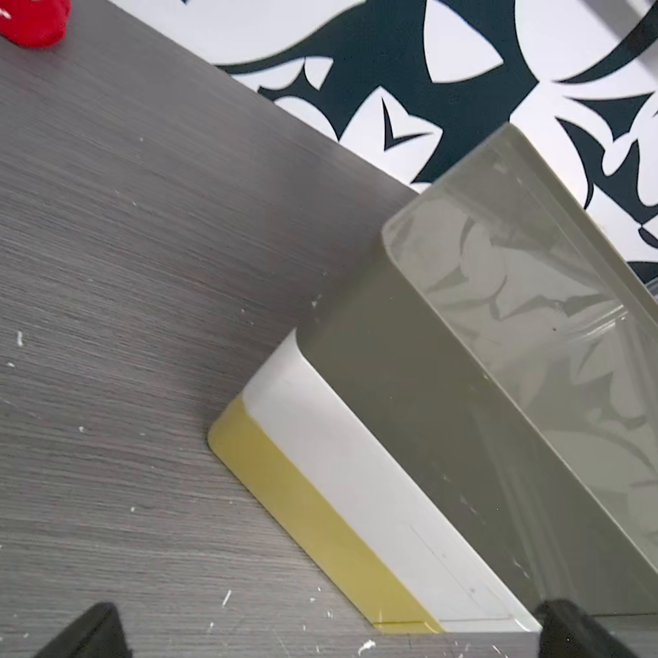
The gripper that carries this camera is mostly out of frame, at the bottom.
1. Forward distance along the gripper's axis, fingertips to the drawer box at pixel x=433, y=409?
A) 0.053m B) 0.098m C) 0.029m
B)
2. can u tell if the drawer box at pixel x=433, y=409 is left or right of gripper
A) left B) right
B)
